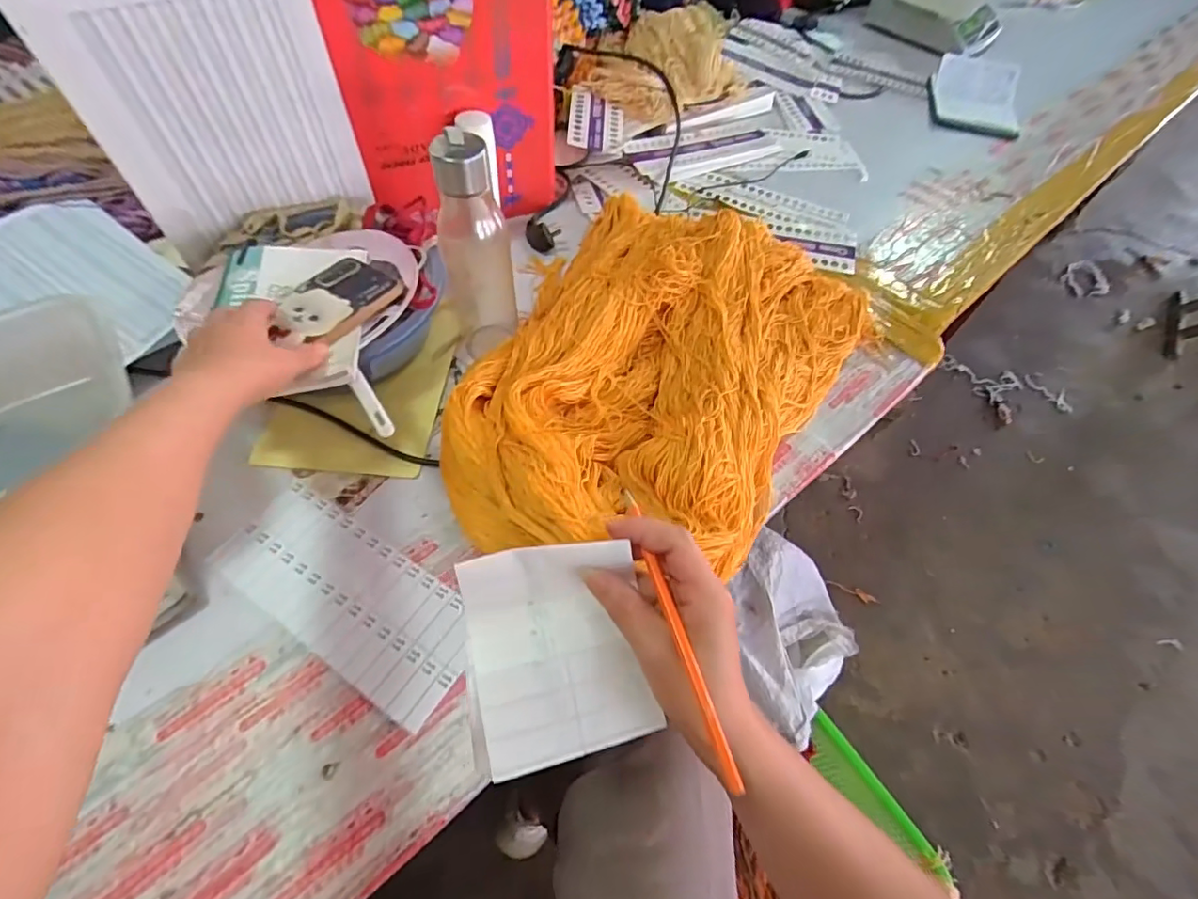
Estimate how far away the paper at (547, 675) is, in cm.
30.6
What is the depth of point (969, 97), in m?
0.938
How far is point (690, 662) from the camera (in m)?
0.291
